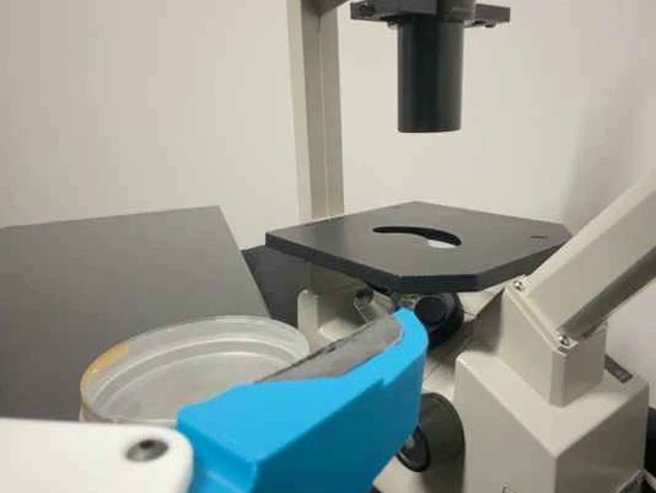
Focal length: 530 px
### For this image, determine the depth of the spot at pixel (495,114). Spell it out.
Fifty-seven centimetres

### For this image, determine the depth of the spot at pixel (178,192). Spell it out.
Ninety-one centimetres

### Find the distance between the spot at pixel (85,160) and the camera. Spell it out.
Eighty-eight centimetres

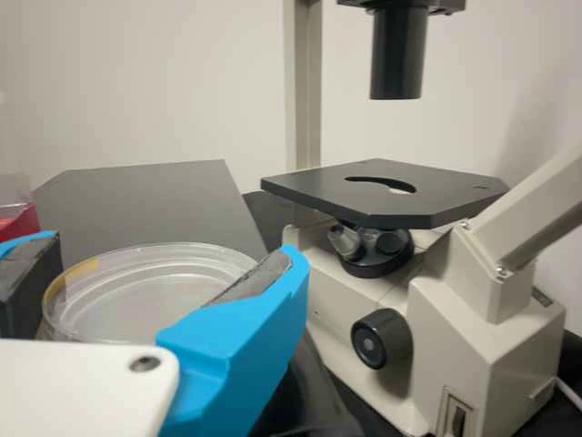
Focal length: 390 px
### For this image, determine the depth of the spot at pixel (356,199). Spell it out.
Thirty-two centimetres

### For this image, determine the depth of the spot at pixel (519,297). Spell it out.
Twenty-nine centimetres

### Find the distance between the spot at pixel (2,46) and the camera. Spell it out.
Eighty-one centimetres

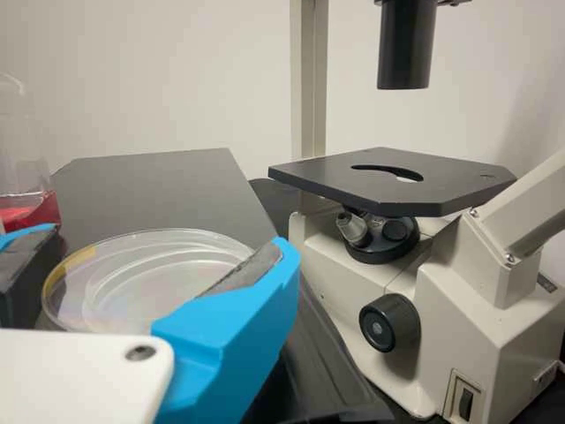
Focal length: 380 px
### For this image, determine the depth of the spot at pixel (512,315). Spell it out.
Twenty-eight centimetres

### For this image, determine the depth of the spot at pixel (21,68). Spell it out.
Eighty-one centimetres

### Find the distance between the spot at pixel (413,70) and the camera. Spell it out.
Thirty-two centimetres

